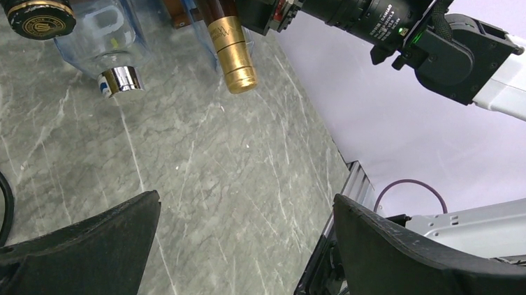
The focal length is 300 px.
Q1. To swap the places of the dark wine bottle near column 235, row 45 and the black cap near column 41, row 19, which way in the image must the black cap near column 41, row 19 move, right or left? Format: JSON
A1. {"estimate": "right"}

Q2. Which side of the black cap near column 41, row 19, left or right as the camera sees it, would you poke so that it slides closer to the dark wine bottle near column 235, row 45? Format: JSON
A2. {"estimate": "left"}

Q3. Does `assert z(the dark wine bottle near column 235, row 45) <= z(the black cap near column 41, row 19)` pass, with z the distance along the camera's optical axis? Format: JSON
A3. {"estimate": "no"}

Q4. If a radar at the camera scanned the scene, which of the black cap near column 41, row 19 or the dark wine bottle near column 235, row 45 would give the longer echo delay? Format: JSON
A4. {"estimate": "the dark wine bottle"}

